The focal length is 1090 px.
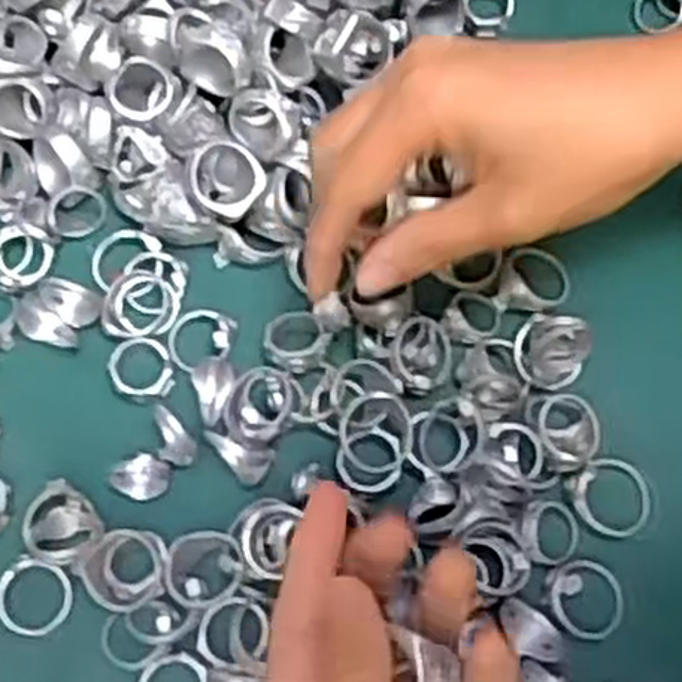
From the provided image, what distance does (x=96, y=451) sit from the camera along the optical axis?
0.38 meters

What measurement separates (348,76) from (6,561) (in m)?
0.21

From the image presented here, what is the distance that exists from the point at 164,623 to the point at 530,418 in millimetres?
136

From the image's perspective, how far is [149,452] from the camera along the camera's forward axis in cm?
37.3

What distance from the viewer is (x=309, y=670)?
0.956ft

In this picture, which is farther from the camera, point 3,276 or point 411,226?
point 3,276

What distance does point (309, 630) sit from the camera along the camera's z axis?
295 millimetres

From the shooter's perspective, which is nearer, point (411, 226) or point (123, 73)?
point (411, 226)

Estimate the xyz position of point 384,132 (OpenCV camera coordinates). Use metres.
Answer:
(0.012, -0.060, 0.308)

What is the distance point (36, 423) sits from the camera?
0.38m

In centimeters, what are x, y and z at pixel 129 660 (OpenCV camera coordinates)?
(-6.5, 9.7, 34.7)

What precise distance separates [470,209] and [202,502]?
0.445 feet

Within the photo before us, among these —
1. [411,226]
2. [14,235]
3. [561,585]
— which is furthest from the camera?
[14,235]

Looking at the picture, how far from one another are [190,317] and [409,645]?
6.15 inches

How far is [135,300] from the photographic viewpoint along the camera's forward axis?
1.289 ft

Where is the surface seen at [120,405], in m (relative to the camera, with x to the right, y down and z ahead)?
(-0.076, 0.022, 0.381)

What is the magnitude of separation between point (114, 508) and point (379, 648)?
12.8 cm

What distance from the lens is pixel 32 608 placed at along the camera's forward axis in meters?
0.36

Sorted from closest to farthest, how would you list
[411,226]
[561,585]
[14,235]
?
[411,226], [561,585], [14,235]

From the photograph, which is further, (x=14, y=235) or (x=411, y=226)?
(x=14, y=235)

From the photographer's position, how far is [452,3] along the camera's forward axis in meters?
0.42

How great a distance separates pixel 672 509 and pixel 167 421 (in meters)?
0.17

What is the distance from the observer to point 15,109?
1.330 feet
